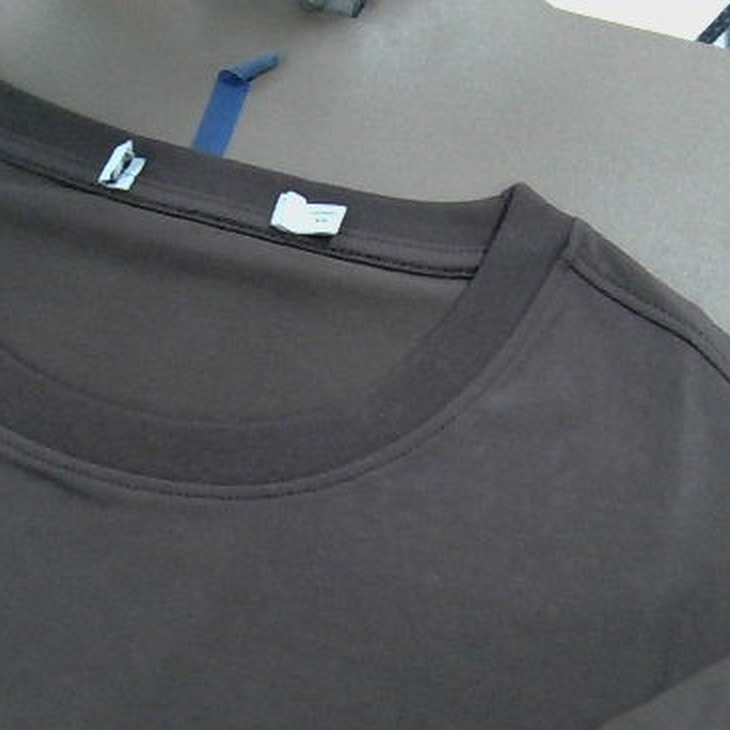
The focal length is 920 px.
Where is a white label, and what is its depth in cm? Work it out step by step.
Position in the image: (307, 219)
Edges: (276, 208), (339, 225)
Apparent span = √((339 - 276)² + (225 - 208)²) = 65 px
Physical span ≈ 1.8 cm
Depth = focal length × physical span / apparent span = 920 × 1.8 / 65 = 25.5 cm
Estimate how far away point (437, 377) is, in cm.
24.2
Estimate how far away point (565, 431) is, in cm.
23.8
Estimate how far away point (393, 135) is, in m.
0.269
